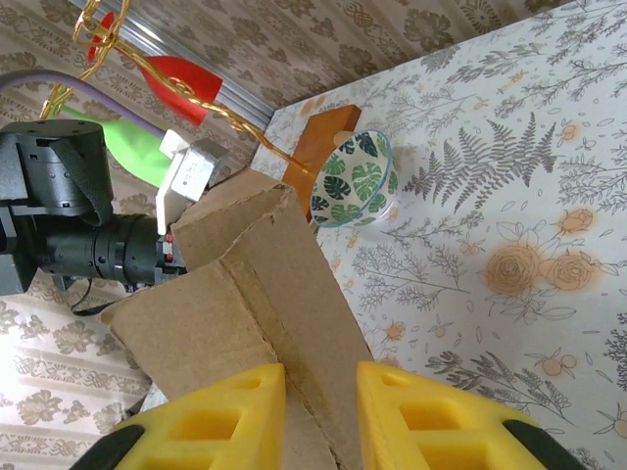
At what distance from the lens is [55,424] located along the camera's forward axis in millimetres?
746

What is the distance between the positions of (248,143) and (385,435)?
0.903m

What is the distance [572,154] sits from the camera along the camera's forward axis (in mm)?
300

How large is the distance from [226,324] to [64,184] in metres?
0.242

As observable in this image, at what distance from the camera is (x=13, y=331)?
695 millimetres

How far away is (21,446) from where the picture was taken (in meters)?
0.720

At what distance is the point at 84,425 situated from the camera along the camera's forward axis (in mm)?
774

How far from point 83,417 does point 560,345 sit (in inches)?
34.45

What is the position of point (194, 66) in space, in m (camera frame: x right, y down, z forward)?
(-0.182, -0.252, 0.568)

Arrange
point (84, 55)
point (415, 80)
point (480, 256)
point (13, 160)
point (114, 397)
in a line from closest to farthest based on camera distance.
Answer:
point (13, 160)
point (480, 256)
point (415, 80)
point (84, 55)
point (114, 397)

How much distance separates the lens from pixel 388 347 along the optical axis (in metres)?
0.359

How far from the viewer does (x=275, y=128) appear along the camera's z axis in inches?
31.84

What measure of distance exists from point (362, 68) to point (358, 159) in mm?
234

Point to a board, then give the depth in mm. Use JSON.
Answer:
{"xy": [318, 147], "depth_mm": 588}

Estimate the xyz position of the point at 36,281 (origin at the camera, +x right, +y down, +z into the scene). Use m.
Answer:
(-0.521, 0.087, 0.705)

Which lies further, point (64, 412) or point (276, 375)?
point (64, 412)

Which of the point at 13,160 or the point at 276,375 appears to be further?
the point at 13,160

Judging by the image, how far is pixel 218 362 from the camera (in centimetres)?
10.3

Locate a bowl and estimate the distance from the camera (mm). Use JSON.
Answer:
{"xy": [356, 182], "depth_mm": 479}
